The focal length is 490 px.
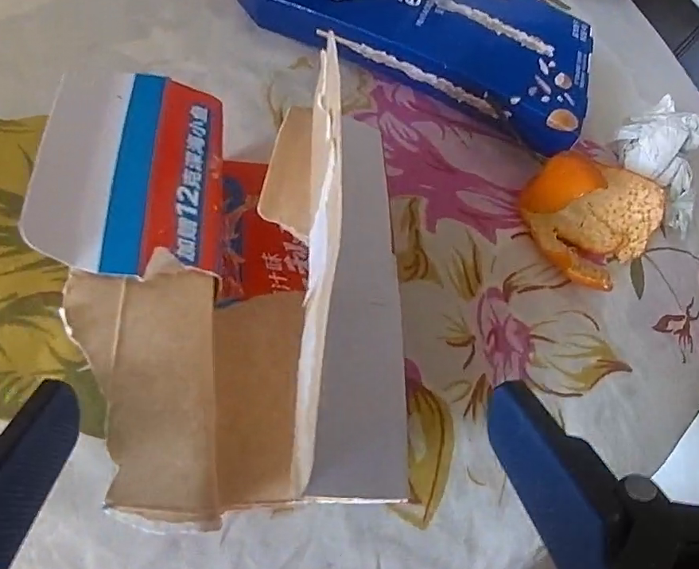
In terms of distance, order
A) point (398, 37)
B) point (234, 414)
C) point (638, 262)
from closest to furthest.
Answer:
point (234, 414), point (398, 37), point (638, 262)

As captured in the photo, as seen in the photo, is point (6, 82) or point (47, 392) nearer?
point (47, 392)

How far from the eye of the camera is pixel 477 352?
183mm

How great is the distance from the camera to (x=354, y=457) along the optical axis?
117 mm

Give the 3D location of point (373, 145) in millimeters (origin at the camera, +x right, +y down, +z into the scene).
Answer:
(9, -47, 161)

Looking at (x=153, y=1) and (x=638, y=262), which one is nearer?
(x=153, y=1)

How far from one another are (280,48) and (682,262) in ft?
0.858

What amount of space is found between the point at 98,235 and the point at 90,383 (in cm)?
5.4

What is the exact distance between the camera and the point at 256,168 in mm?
178

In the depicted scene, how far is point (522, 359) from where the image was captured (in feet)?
0.619

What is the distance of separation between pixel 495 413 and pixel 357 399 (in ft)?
0.115

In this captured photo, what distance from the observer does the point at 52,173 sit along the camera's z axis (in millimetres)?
103

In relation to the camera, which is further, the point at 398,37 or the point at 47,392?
the point at 398,37

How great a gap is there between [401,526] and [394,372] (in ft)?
0.198

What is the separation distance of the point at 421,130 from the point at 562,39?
0.092 metres

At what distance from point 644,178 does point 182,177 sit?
0.700 feet

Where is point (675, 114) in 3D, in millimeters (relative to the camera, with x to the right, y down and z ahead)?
(197, -93, 230)

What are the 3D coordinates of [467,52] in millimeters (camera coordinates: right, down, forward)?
(54, -99, 192)

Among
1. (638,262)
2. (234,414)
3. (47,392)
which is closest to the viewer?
(47,392)

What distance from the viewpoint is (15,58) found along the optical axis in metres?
0.159

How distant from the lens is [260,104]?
19.0 cm

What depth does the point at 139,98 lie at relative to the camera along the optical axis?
4.91 inches

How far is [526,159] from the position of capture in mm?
228
